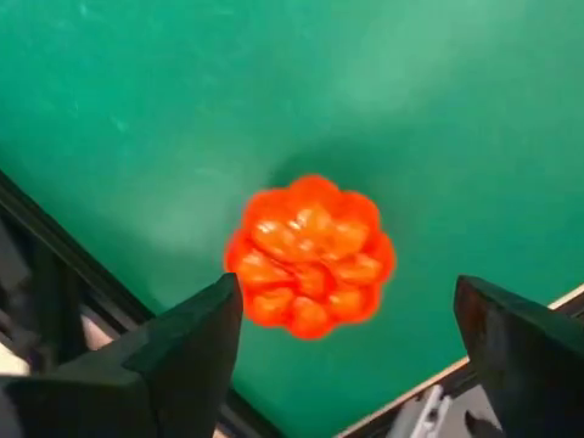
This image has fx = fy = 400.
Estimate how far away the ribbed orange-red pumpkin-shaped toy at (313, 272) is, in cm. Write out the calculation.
Actual size ≈ 7.1 cm
Edge pixels: (282, 188), (335, 328)
Apparent size = √((335 − 282)² + (328 − 188)²) = 150 px
Distance from the camera = focal length × actual size ÷ apparent size = 400 × 7.1 ÷ 150 = 18.9 cm
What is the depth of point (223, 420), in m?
0.275
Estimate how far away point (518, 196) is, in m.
0.226
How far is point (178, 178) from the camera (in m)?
0.224
